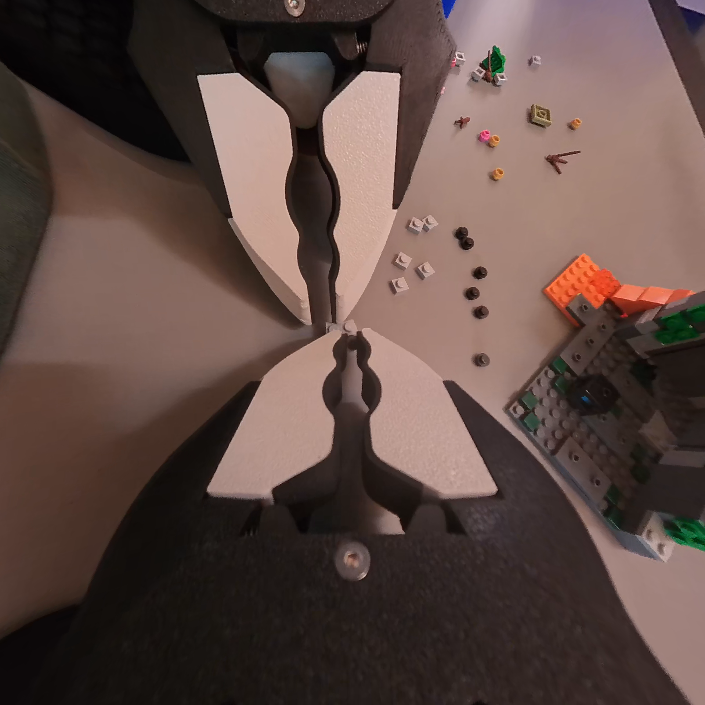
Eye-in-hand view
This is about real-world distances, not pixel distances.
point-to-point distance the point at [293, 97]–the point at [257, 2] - 3 cm
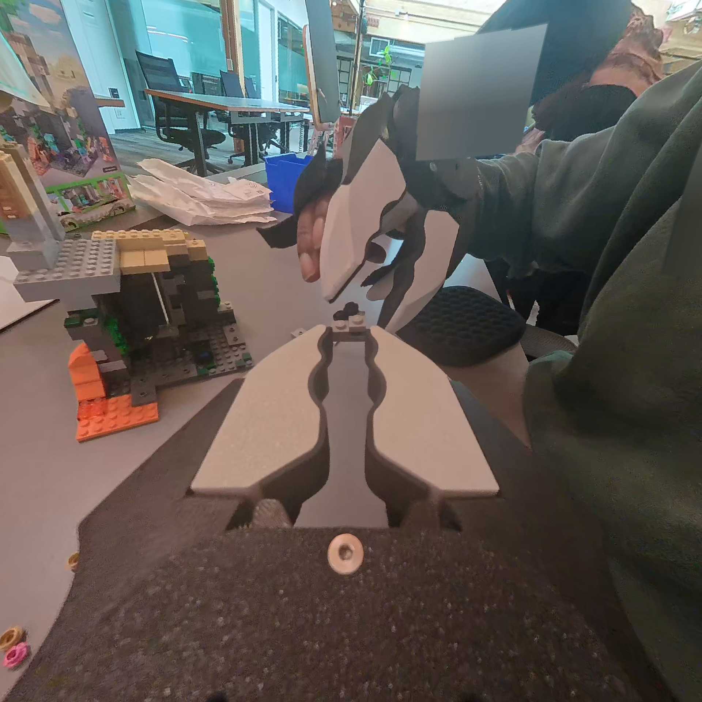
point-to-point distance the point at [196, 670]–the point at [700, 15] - 747 cm
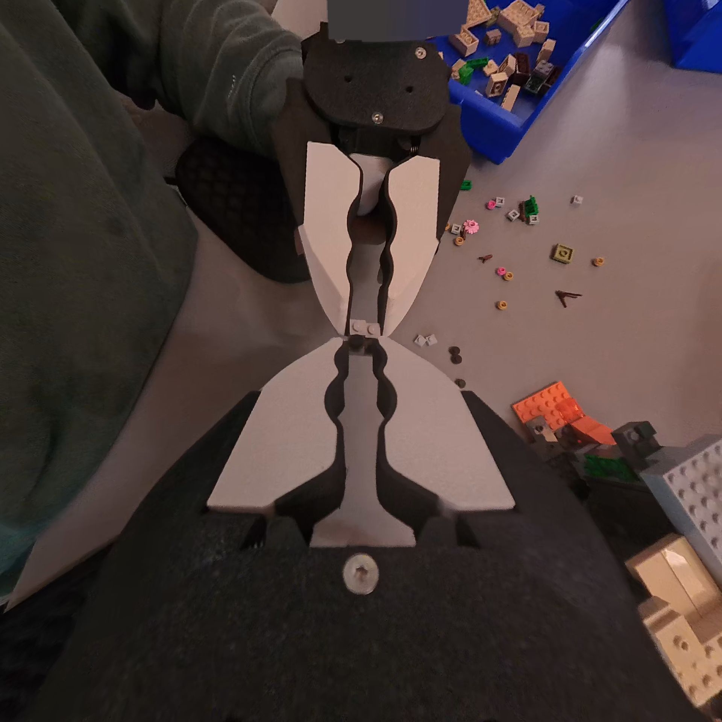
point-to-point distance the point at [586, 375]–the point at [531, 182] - 20 cm
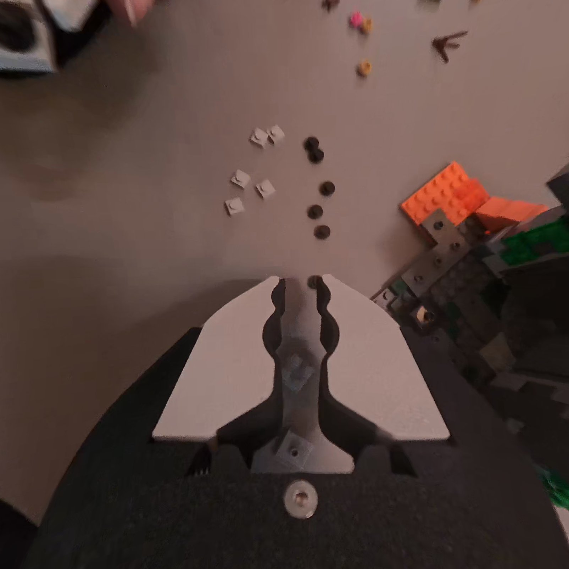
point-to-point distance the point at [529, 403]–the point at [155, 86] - 26 cm
